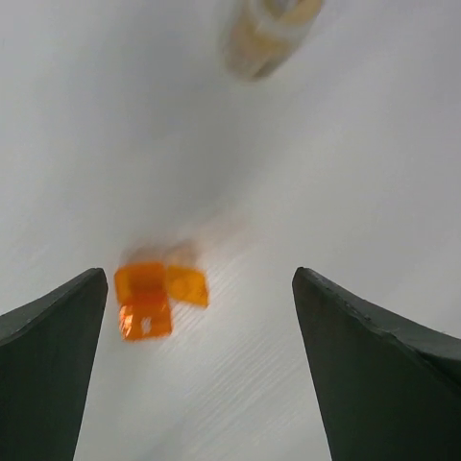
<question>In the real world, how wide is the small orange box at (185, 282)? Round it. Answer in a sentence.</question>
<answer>It measures about 3 cm.</answer>
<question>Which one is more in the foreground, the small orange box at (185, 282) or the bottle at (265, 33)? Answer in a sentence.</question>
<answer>The bottle sits closer.</answer>
